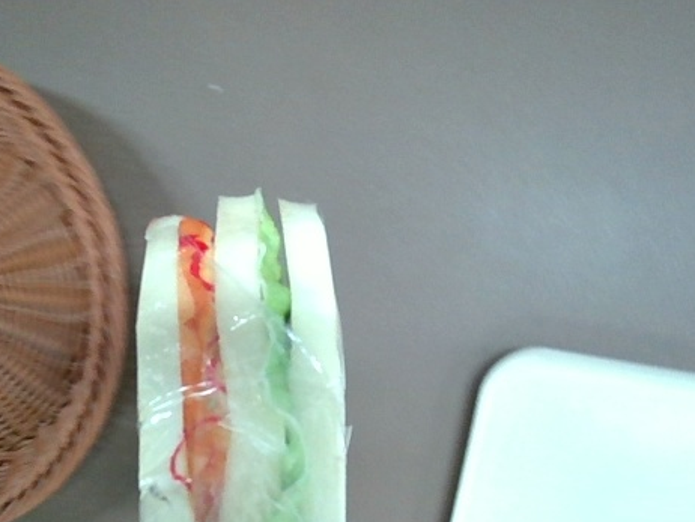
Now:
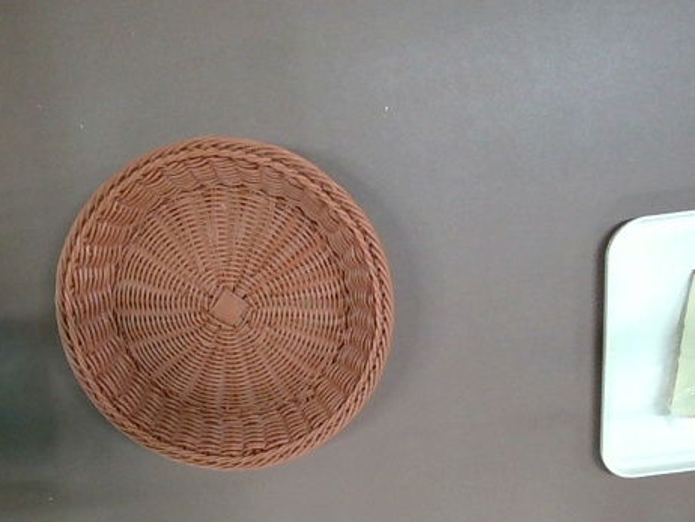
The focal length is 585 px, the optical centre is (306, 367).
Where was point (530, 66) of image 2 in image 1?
[423, 84]
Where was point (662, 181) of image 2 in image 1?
[581, 303]
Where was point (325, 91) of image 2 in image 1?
[132, 36]
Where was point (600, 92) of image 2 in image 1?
[516, 150]
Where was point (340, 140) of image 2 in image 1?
[137, 110]
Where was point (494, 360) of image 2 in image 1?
hidden
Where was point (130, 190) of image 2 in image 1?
out of view
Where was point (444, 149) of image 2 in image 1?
[279, 165]
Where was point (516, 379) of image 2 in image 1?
out of view
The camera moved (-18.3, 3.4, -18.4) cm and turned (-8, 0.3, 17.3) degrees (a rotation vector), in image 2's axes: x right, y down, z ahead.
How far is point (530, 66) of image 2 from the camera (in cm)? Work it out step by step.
In image 1: (423, 84)
Lens distortion: small
Corrected for the turn = (423, 84) rotated by (8, -0.3, -17.3) degrees = (320, -48)
Disparity in x = 320 - 530 = -210 px
Pixels from centre = 320 - 306 = 14 px
Depth = (focal length · move right - pixels from centre · move ahead) / disparity = (585 · (-18.3) - 14 · (-18.4)) / (-210) = (-10705.5 - (-257.6)) / (-210) = -10447.9 / (-210) = 49.8 cm
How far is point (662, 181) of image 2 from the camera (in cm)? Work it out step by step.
In image 1: (581, 303)
Lens distortion: small
Corrected for the turn = (581, 303) rotated by (8, -0.3, -17.3) degrees = (542, 138)
Disparity in x = 542 - 662 = -120 px
Pixels from centre = 542 - 306 = 236 px
Depth = (focal length · move right - pixels from centre · move ahead) / disparity = (585 · (-18.3) - 236 · (-18.4)) / (-120) = (-10705.5 - (-4342.4)) / (-120) = -6363.1 / (-120) = 53.0 cm
